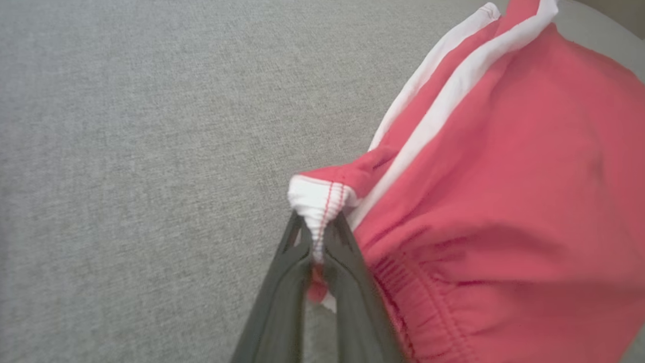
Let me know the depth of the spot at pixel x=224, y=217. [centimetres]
11.7 cm
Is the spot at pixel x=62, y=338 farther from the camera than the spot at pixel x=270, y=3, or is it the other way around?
the spot at pixel x=270, y=3
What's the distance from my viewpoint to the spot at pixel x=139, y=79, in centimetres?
14.7 cm
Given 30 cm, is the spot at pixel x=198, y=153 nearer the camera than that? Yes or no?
yes
